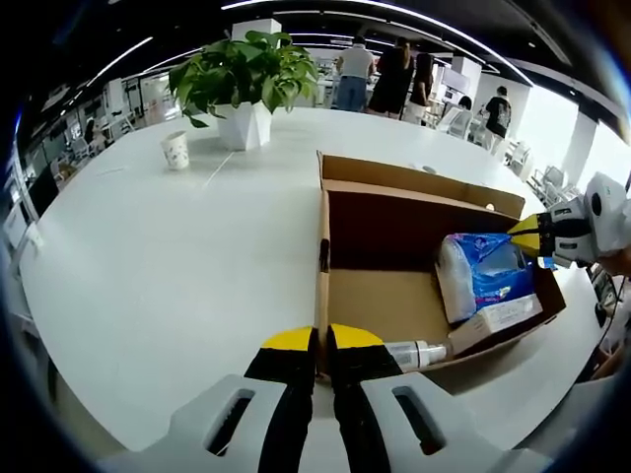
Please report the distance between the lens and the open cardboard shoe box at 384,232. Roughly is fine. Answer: 22cm.
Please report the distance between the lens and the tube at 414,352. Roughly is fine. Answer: 15cm.
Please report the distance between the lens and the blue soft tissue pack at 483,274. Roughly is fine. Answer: 17cm.
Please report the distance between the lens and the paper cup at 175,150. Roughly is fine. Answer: 36cm.
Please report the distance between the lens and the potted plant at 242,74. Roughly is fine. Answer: 30cm.
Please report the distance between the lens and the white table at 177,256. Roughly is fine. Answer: 24cm.
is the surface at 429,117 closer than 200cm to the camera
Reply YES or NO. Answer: NO.
